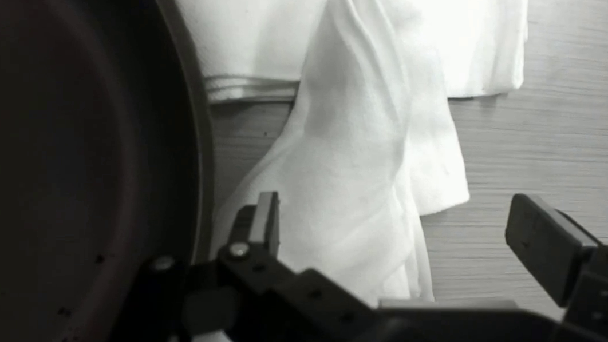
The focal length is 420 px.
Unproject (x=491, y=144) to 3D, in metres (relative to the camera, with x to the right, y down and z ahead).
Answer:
(0.112, -0.016, 0.248)

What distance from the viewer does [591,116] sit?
0.853ft

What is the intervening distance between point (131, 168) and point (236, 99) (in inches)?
2.41

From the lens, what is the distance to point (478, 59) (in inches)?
9.00

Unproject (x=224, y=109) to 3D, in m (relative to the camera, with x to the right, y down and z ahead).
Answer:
(-0.041, -0.032, 0.217)

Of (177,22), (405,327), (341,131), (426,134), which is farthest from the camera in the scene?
(426,134)

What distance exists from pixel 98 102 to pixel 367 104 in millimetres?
126

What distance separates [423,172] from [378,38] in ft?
0.23

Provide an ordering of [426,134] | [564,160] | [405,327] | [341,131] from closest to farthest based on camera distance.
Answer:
[405,327] < [341,131] < [426,134] < [564,160]

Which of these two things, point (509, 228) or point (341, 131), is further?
point (341, 131)

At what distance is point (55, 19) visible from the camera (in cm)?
19.3

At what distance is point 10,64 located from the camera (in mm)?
192

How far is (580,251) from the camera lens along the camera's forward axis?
0.12 m

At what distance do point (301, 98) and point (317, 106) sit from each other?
11mm

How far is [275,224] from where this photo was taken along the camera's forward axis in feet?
0.46

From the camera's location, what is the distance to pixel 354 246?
0.19 m

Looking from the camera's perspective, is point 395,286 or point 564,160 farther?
point 564,160

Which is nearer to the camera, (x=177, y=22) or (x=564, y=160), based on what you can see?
(x=177, y=22)

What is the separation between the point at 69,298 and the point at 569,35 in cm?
31.3

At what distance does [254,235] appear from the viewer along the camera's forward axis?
125 millimetres

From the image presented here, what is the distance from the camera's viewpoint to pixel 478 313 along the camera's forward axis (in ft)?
0.31

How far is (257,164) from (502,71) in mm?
144

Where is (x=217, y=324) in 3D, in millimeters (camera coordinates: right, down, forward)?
(-23, 41, 115)
